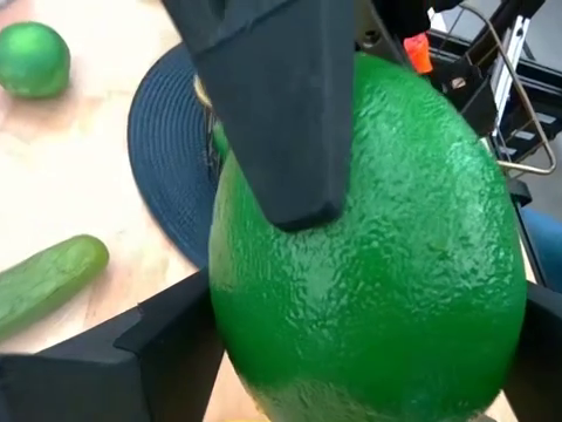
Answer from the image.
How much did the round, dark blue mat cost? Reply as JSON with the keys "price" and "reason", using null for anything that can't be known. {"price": null, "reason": "A photo can't show what the mat cost."}
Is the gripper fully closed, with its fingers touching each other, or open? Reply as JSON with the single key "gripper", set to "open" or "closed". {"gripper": "open"}
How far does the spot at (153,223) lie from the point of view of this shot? 30.7 centimeters
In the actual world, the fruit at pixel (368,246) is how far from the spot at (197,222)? 26.4 centimeters
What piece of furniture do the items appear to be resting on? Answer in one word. Table
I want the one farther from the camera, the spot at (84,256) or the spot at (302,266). the spot at (84,256)
